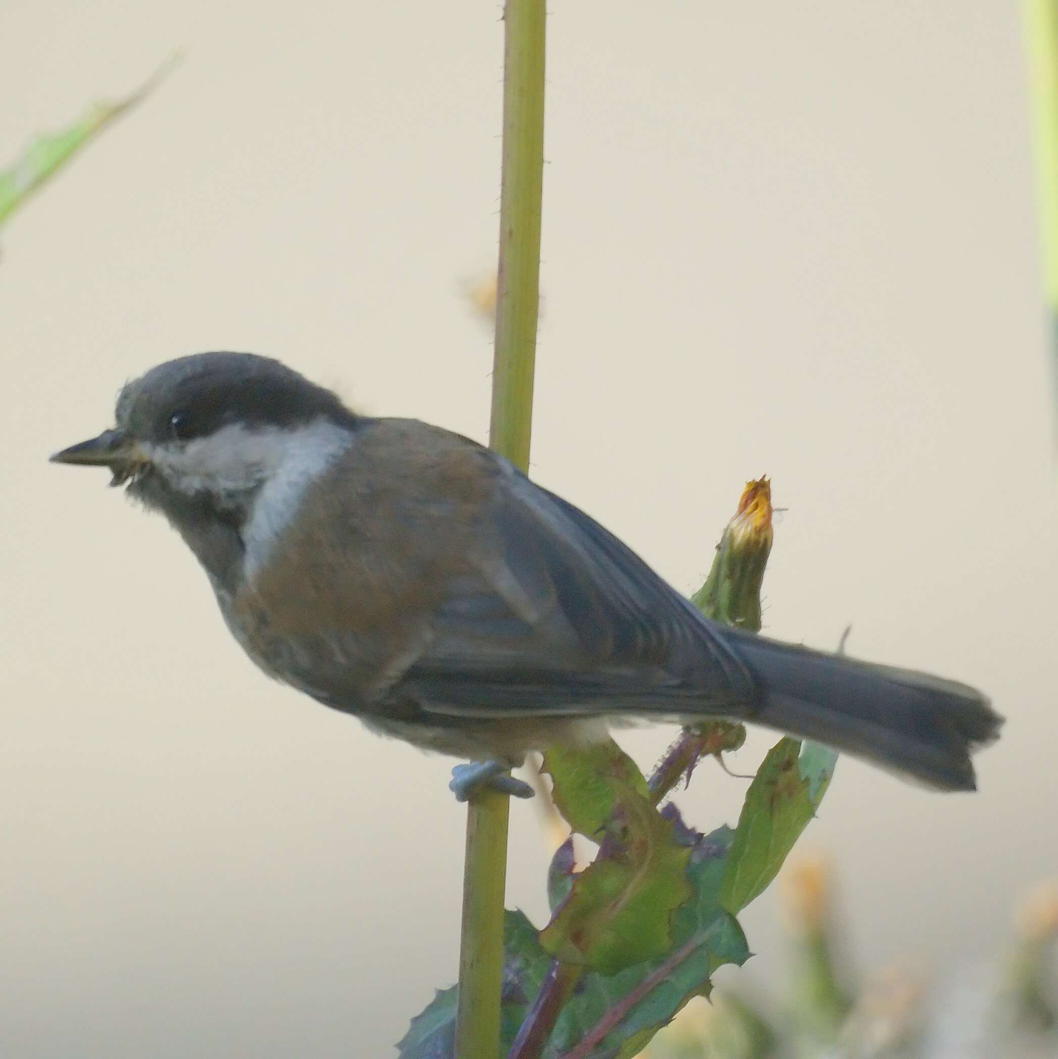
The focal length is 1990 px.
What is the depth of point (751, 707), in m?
0.21
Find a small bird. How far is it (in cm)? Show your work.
Location: (471, 588)
Edges: (84, 442), (972, 785)
Size in pixels = sqrt((972 - 84)^2 + (785 - 442)^2) = 952 px
True size: about 11.2 cm
Depth = focal length * true size / size in pixels = 1990 * 11.2 / 952 = 23.4 cm
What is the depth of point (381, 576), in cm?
23.3
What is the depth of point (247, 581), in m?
0.24
